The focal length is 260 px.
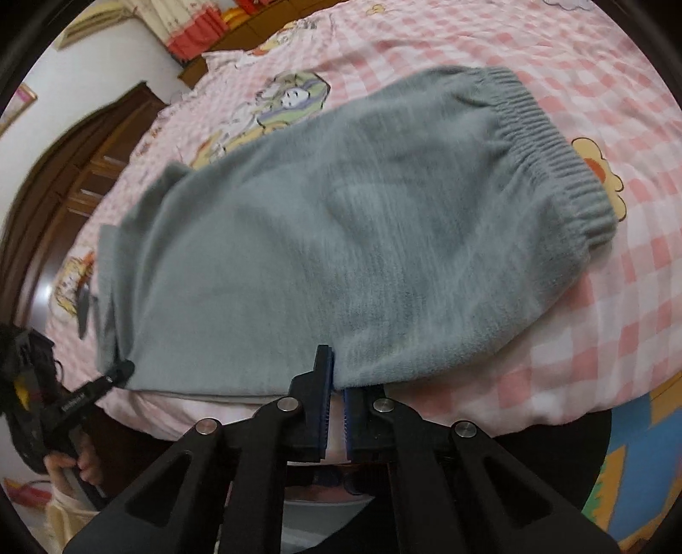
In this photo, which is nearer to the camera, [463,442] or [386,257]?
[463,442]

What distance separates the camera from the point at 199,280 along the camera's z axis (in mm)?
168

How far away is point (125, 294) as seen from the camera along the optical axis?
0.220 m

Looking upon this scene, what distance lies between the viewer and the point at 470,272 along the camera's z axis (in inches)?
3.49

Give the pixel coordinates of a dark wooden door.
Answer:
(85,171)

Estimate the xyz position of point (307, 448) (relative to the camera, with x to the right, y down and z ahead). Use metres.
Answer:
(-0.010, 0.047, 0.066)

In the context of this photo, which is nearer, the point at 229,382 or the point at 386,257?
the point at 386,257

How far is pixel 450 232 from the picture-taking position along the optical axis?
0.099 meters

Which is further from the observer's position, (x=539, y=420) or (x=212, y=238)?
(x=212, y=238)

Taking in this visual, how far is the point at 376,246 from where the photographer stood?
0.111 meters

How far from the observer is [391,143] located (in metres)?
0.112

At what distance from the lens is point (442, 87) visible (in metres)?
0.102

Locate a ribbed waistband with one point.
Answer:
(550, 149)

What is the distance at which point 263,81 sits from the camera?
352 millimetres

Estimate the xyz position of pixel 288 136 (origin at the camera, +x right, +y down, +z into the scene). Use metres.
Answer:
(-0.037, -0.104, 0.158)

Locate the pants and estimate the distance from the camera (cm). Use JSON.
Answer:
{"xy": [341, 239], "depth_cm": 12.1}

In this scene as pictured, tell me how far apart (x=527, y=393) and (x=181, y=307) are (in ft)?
0.724

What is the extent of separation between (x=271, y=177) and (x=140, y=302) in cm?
19.5

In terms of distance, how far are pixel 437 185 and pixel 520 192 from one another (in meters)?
0.037

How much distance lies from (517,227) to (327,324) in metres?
0.089
